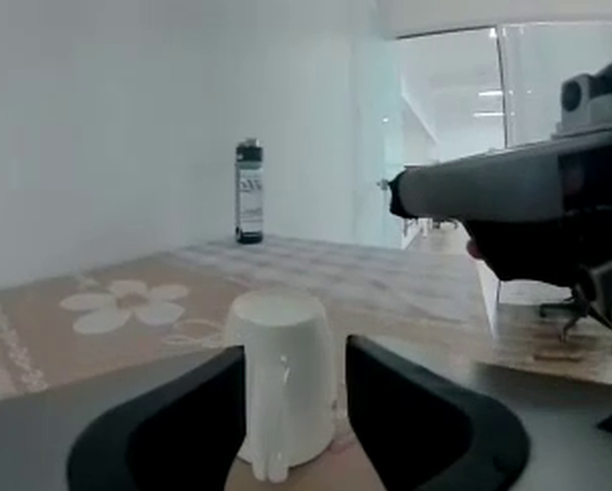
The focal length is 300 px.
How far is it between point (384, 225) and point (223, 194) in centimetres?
151.7

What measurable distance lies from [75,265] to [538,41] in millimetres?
3081

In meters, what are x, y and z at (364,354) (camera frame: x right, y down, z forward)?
(0.018, 0.033, 0.092)

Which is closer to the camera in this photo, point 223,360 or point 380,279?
point 223,360

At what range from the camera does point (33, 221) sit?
404mm

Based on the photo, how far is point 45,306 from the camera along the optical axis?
1.115 feet

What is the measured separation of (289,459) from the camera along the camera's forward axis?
0.574 ft

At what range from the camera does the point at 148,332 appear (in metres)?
0.323

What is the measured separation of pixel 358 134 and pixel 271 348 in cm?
162.7

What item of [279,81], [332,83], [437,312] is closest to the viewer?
[437,312]

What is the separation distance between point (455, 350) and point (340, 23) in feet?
5.354

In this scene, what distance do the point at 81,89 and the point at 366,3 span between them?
203.1 cm

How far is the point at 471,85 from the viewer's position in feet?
7.208

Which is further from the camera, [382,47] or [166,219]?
[382,47]

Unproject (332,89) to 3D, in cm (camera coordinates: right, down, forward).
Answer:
(12.8, -72.8, 130.2)

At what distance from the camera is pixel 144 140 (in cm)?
56.5

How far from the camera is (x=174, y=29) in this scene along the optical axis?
1.847 ft

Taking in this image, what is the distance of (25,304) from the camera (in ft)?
1.094

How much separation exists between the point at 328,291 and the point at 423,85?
8.596 feet

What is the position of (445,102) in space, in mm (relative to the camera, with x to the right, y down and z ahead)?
(1255, -1235, 2362)

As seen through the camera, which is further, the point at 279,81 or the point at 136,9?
the point at 279,81

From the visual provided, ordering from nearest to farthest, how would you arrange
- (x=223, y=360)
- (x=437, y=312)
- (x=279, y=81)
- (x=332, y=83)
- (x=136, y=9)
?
(x=223, y=360), (x=437, y=312), (x=136, y=9), (x=279, y=81), (x=332, y=83)

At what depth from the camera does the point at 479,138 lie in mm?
2382
